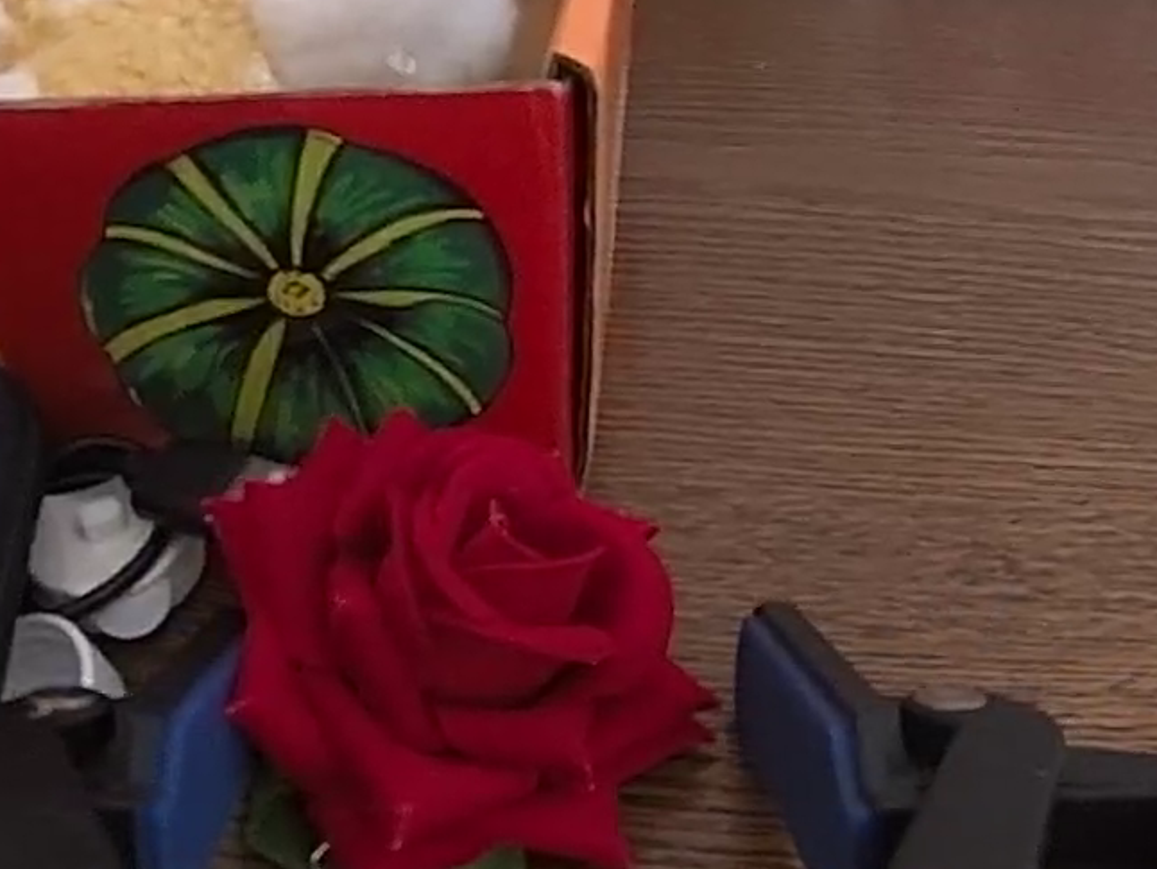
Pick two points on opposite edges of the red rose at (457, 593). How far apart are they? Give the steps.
True span ≈ 4.7 cm
Opposite edges: (436, 427), (492, 857)
Apparent span = √((492 - 436)² + (857 - 427)²) = 434 px
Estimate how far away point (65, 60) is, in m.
0.213
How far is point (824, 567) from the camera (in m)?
0.188
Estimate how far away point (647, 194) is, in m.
0.273
